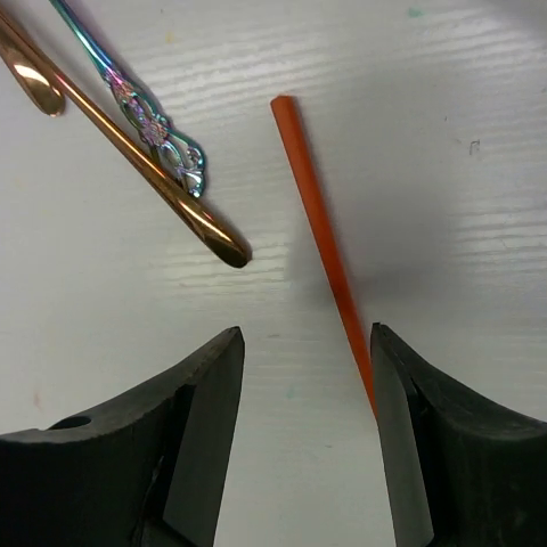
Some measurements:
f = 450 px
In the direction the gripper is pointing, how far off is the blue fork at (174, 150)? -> ~5.9 centimetres
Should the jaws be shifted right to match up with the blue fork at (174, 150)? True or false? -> false
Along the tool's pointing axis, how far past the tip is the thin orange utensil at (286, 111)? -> ~5.7 centimetres
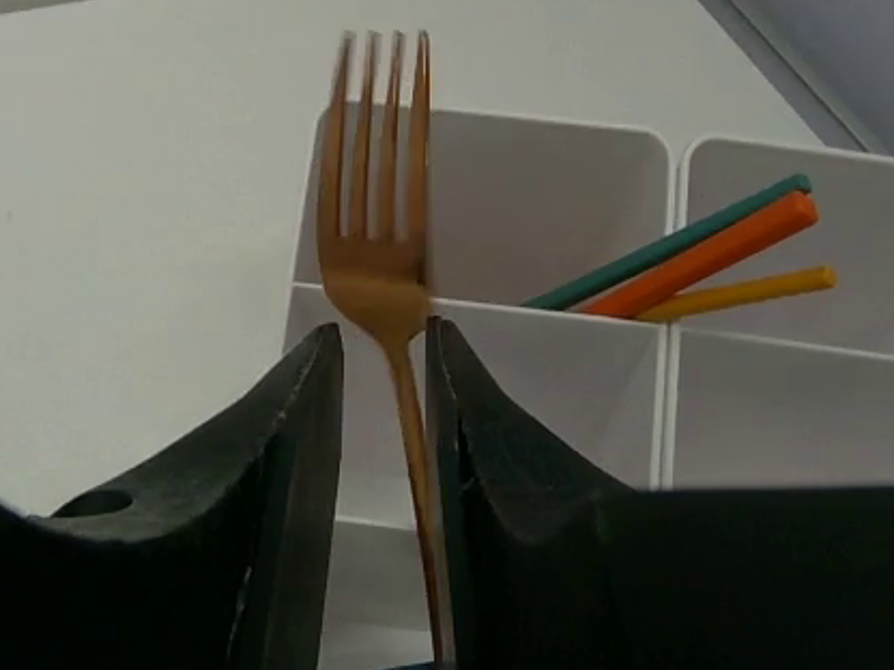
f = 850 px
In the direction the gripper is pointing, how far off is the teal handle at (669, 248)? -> ~4.6 centimetres
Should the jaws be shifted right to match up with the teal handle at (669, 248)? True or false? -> true
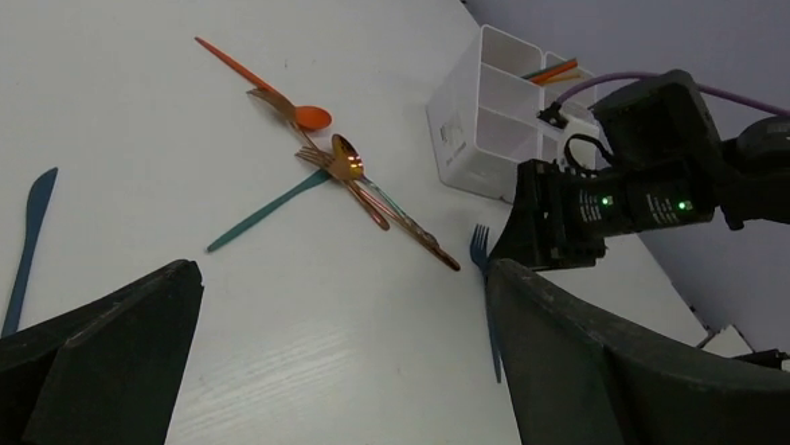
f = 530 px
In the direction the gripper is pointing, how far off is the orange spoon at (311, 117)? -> ~35.8 centimetres
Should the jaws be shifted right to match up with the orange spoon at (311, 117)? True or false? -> false
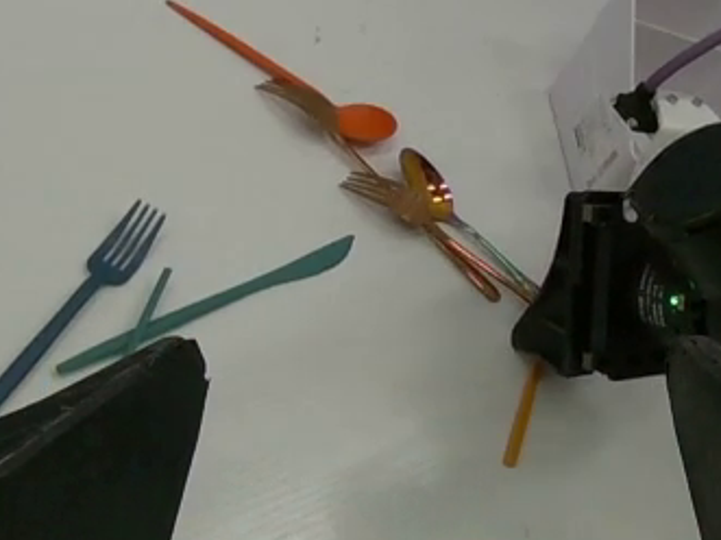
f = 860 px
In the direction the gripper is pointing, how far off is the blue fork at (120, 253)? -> ~19.6 centimetres
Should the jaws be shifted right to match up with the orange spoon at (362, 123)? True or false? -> false
